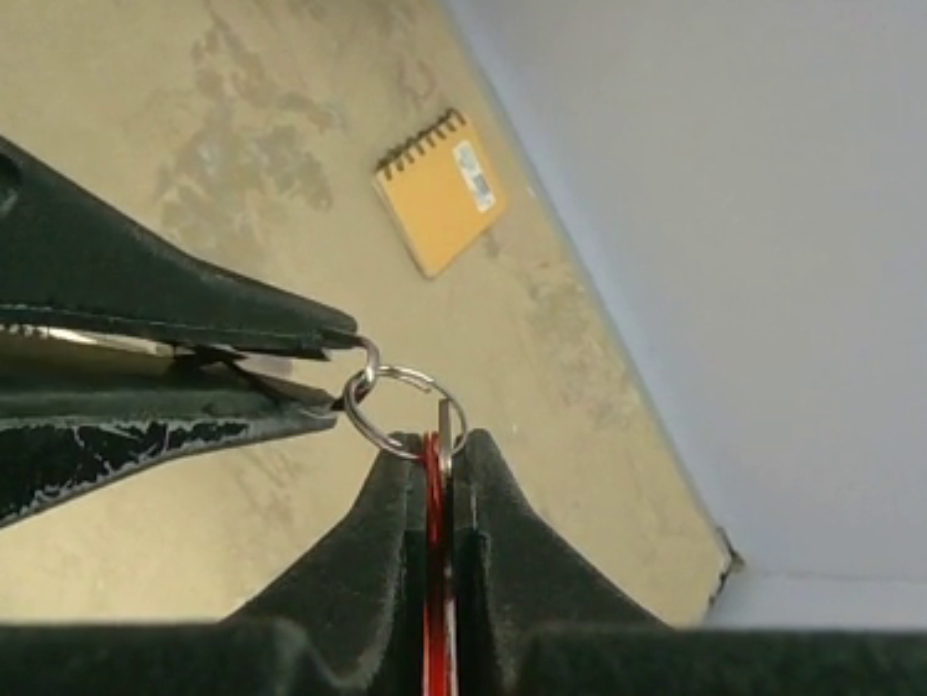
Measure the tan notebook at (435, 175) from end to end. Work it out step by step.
Real size ≈ 8.2 cm
Edges: (415, 138), (470, 240)
Size in the image = √((470 - 415)² + (240 - 138)²) = 116 px
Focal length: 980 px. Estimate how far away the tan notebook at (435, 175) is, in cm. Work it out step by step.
Distance from the camera = focal length · real size / size in the image = 980 · 8.2 / 116 = 69.3 cm
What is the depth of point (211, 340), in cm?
13.1
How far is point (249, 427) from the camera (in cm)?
14.0
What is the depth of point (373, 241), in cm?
64.0
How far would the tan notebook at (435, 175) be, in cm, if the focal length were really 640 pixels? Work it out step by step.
Distance from the camera = focal length · real size / size in the image = 640 · 8.2 / 116 = 45.2 cm
